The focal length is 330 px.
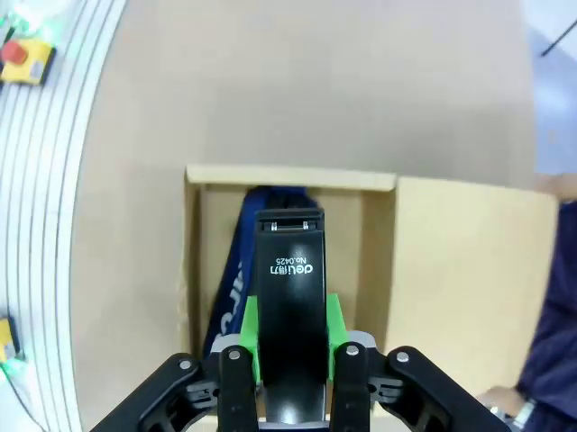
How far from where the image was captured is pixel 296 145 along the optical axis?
0.348m

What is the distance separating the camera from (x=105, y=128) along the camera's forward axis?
0.319 m

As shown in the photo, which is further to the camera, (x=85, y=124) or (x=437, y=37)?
(x=85, y=124)

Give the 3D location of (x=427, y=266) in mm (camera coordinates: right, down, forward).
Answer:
(126, 41, 277)

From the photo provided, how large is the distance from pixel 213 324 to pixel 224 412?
0.872 ft

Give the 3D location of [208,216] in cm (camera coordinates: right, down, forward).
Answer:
(-8.6, -0.6, 34.2)

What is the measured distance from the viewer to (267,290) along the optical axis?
0.117 meters

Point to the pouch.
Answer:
(236, 270)

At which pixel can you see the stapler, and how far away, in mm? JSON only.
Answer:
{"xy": [290, 287], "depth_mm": 117}

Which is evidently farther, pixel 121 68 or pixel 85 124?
pixel 85 124

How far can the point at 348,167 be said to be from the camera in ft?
1.170

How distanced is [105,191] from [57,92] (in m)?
0.286

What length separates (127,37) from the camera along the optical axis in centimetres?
31.5

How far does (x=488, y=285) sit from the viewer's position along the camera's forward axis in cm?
28.7

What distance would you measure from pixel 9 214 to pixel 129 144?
0.339 metres

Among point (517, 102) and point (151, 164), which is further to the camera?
point (517, 102)

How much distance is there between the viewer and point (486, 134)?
380mm

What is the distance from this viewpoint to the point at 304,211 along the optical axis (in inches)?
4.80

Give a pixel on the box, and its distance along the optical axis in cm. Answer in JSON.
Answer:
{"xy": [288, 177], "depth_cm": 26.1}

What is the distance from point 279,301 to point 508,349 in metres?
0.340
